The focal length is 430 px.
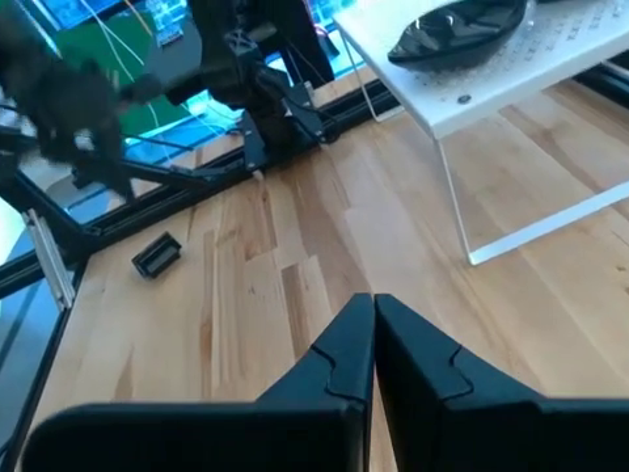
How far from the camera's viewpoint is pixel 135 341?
1.641ft

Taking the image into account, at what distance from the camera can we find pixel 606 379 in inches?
10.65

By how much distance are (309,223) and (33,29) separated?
31.8 cm

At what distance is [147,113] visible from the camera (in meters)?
3.010

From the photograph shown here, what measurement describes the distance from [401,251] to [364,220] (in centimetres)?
7.1

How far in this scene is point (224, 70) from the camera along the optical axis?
547 mm

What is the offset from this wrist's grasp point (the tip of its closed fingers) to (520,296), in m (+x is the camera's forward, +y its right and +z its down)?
(0.227, 0.152, 0.031)

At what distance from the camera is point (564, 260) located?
34.2cm

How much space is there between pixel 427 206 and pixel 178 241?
1.166 feet

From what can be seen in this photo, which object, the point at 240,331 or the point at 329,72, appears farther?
the point at 329,72

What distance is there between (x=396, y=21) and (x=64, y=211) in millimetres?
545

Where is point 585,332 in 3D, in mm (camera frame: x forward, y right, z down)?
(296, 196, 70)

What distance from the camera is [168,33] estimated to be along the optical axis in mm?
1290

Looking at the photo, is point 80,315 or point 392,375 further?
point 80,315

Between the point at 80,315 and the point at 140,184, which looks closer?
the point at 80,315

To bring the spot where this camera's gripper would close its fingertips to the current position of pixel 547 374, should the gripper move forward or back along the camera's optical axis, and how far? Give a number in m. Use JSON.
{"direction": "forward", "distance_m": 0.180}

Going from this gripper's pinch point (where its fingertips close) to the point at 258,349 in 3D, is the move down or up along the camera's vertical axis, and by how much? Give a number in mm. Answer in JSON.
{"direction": "down", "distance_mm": 92}

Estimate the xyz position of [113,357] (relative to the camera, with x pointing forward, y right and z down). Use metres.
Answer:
(0.498, -0.231, 0.140)

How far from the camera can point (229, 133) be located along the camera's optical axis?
0.780 m

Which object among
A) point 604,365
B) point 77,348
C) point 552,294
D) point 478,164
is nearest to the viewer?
point 604,365

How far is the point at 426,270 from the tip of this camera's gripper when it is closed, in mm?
301

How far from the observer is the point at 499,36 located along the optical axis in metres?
0.281

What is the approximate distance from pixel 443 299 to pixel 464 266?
0.127 feet

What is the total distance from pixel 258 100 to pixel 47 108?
0.275 metres

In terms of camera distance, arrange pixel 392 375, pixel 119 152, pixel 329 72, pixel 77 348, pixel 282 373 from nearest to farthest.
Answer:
pixel 392 375
pixel 282 373
pixel 119 152
pixel 77 348
pixel 329 72

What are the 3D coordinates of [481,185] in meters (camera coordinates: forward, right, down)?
(0.438, 0.177, -0.053)

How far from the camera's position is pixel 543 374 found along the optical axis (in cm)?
28.9
